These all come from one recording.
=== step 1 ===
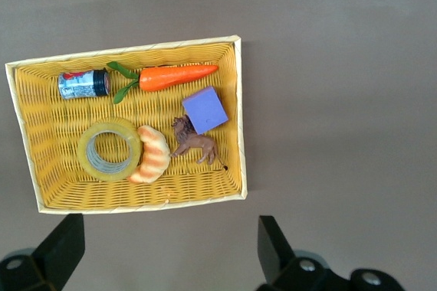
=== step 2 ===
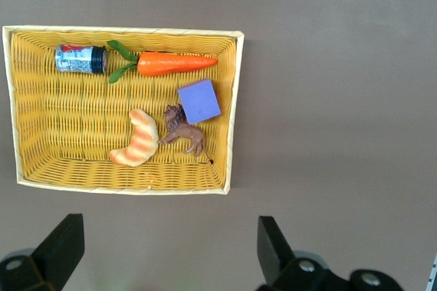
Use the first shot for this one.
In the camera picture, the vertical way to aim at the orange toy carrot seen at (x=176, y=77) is up.
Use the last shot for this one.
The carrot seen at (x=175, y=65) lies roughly 39.0 cm from the fingertips.
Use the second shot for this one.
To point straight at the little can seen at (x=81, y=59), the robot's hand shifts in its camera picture up.
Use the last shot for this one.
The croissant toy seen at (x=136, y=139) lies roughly 39.5 cm from the fingertips.
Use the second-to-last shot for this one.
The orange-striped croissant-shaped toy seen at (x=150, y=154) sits 39.3 cm from the gripper's fingertips.
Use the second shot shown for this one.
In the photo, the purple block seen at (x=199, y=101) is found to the right of the gripper.
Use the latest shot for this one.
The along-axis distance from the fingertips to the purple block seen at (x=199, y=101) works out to 35.1 cm.
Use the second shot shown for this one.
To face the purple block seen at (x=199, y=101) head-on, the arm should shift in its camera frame up.
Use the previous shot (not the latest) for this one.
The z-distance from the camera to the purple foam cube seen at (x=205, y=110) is 50.6 cm.
